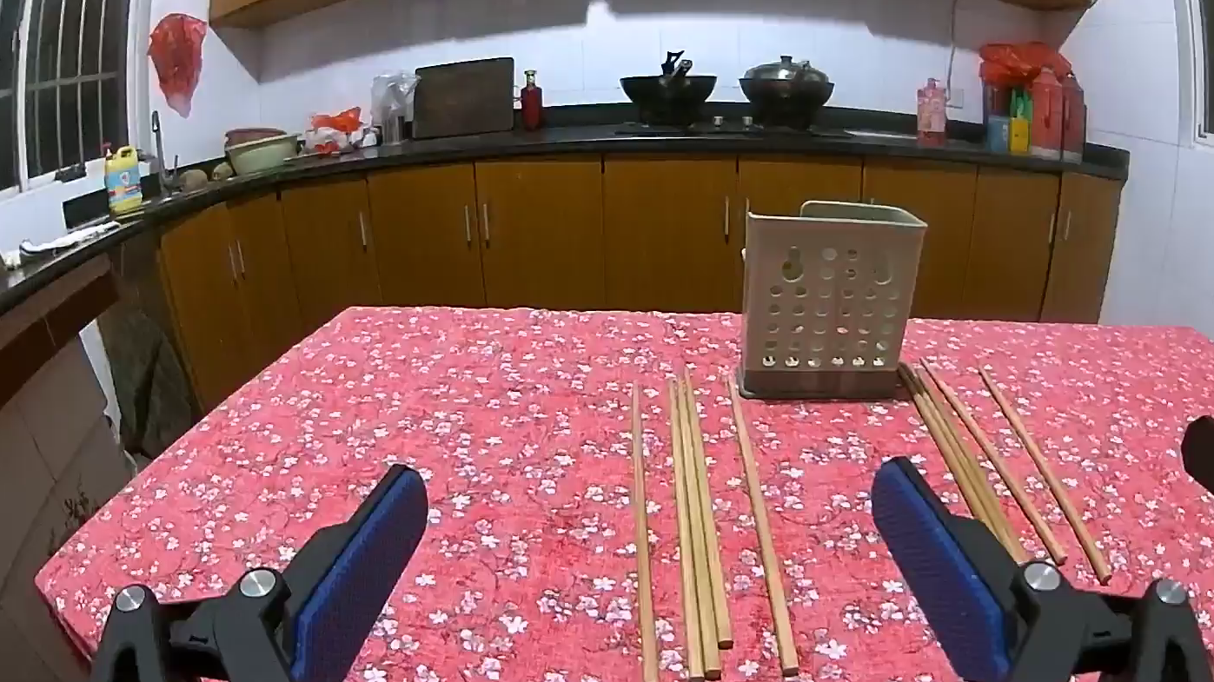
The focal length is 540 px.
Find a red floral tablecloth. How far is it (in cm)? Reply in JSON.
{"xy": [496, 409], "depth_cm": 39.2}
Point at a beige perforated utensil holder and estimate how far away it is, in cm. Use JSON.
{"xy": [832, 305], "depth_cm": 37.7}
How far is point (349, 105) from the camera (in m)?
1.92
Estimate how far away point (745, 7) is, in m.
1.79
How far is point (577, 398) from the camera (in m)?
0.41
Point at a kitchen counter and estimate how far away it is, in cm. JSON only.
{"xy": [653, 140], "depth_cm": 143.5}
